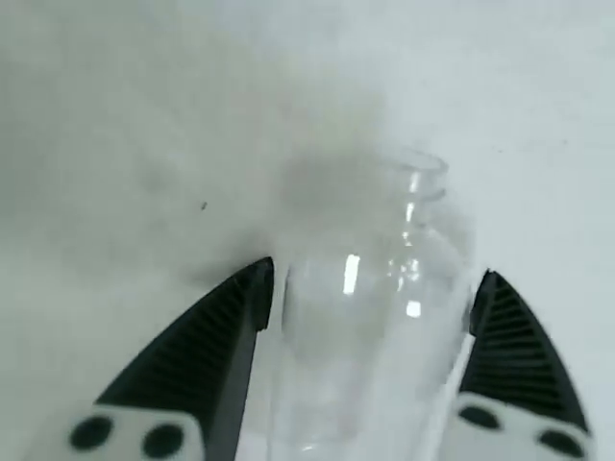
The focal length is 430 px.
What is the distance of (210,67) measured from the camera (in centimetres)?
11.8

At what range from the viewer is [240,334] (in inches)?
4.13

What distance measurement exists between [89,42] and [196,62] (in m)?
0.027

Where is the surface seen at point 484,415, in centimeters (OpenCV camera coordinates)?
(3.0, 3.3, 7.7)

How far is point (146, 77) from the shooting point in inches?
4.58

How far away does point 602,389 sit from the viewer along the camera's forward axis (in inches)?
6.98

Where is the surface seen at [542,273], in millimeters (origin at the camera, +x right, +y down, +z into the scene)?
(79, 15, 151)

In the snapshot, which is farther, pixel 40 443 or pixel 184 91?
pixel 184 91

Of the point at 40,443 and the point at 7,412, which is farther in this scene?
the point at 7,412

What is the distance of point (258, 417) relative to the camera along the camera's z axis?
16.6 cm

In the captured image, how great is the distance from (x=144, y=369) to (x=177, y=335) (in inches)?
0.44

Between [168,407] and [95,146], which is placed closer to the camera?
[168,407]

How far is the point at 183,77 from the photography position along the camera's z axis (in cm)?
11.8

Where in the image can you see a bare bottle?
(384,241)

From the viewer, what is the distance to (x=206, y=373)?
93mm

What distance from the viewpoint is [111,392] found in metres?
0.085

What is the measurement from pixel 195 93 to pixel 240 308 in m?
0.060
